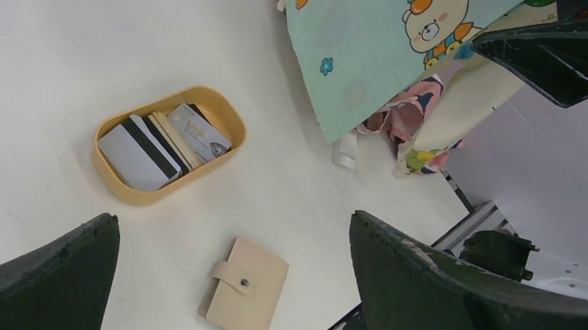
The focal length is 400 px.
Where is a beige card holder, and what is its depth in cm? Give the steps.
Location: (249, 276)
Edges: (213, 280), (276, 302)
Size in pixels = √((276 - 213)² + (302 - 280)²) = 67 px
Physical size ≈ 7.6 cm
Distance from the camera = focal length × physical size / size in pixels = 400 × 7.6 / 67 = 45.4 cm
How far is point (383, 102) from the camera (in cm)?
45.0
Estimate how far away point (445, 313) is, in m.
0.080
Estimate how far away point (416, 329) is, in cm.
9.3
